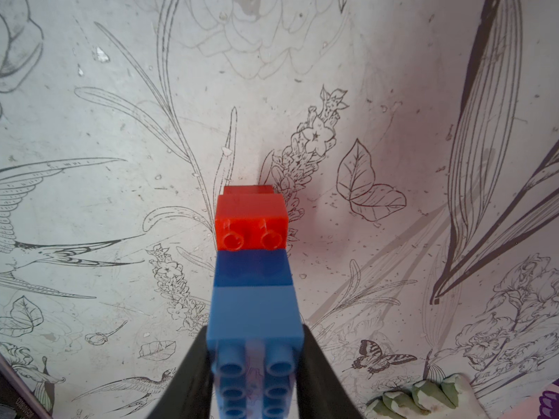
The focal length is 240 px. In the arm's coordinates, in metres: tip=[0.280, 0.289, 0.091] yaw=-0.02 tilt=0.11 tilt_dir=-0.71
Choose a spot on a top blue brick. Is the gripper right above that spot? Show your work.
Top blue brick: pixel (255, 311)
Spot straight below the gripper: (255, 340)
Gap right in the image ≈ 0.000 m
Gap up in the image ≈ 0.018 m
Image right, in the arm's axes = (cos(yaw), sin(yaw)) = (cos(-0.02), sin(-0.02)) = (1.000, -0.020)
Image up, in the arm's axes = (-sin(yaw), cos(yaw)) = (0.020, 1.000)
Move = gap right * image right + gap up * image up = 0.000 * (1.000, -0.020) + 0.018 * (0.020, 1.000) = (0.000, 0.018) m
Goal = tip + move = (0.280, 0.289) + (0.000, 0.018) = (0.280, 0.307) m
Length of the move = sqrt(0.000^2 + 0.018^2) = 0.018 m
Lined up (within 0.02 m)? 0.018 < 0.02, so yes
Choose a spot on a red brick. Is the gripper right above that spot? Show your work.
Red brick: pixel (251, 224)
Spot straight below the gripper: (255, 340)
Gap right in the image ≈ 0.000 m
Gap up in the image ≈ 0.034 m
Image right, in the arm's axes = (cos(yaw), sin(yaw)) = (cos(-0.02), sin(-0.02)) = (1.000, -0.020)
Image up, in the arm's axes = (-sin(yaw), cos(yaw)) = (0.020, 1.000)
Move = gap right * image right + gap up * image up = 0.000 * (1.000, -0.020) + 0.034 * (0.020, 1.000) = (0.001, 0.034) m
Goal = tip + move = (0.280, 0.289) + (0.001, 0.034) = (0.281, 0.323) m
Length of the move = sqrt(0.001^2 + 0.034^2) = 0.034 m
Lined up (within 0.02 m)? 0.034 >= 0.02, so no
